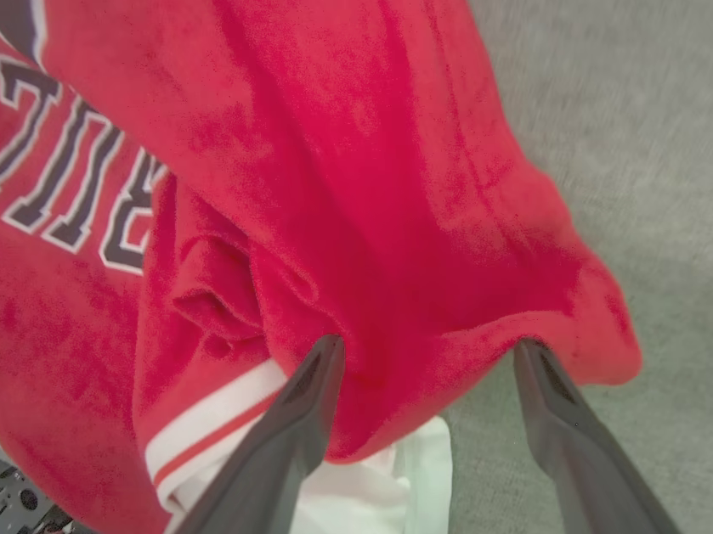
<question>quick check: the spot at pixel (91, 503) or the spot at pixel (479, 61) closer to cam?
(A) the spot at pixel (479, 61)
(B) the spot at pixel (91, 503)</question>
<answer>A</answer>
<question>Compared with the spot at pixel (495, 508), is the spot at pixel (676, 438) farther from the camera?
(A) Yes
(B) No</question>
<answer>B</answer>
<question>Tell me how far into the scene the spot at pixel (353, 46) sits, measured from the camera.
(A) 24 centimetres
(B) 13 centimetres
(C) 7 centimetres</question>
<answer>B</answer>
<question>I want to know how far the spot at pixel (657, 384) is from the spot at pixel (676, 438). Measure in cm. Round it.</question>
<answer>2 centimetres.</answer>
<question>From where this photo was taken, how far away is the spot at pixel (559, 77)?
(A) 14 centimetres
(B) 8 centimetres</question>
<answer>A</answer>
